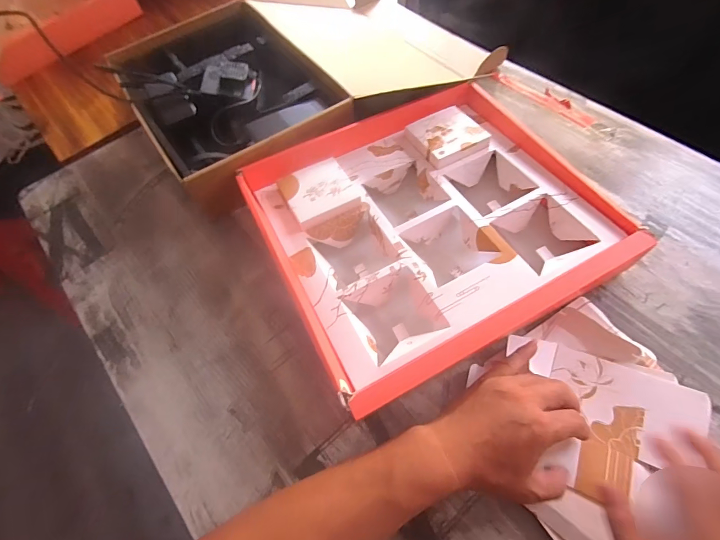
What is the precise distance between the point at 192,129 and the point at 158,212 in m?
0.143

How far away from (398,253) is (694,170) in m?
0.459

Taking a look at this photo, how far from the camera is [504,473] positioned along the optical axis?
30.4 cm

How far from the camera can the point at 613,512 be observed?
0.302 meters

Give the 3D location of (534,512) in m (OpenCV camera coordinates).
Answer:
(0.157, 0.219, 0.338)

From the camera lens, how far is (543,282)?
0.398 metres

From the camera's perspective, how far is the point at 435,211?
475 millimetres

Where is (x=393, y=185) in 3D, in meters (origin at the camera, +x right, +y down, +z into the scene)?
(0.047, -0.119, 0.529)

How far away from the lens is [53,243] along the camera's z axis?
0.548 m

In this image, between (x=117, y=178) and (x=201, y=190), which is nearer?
(x=201, y=190)

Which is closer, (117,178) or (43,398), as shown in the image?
(117,178)

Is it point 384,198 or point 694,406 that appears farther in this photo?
point 384,198

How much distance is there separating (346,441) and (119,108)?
2.352 ft

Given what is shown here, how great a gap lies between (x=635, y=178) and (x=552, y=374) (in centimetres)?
33.3

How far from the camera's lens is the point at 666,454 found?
0.998ft

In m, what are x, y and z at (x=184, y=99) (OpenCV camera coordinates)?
(-0.282, -0.275, 0.603)

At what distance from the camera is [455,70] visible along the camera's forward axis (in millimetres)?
668

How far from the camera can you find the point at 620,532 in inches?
11.55

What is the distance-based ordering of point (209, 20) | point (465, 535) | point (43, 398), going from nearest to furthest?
point (465, 535) < point (209, 20) < point (43, 398)

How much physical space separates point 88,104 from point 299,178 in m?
0.525

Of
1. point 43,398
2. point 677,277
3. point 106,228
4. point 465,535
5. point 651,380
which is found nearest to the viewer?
point 465,535

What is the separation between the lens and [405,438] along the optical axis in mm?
326

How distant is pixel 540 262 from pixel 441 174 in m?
0.169
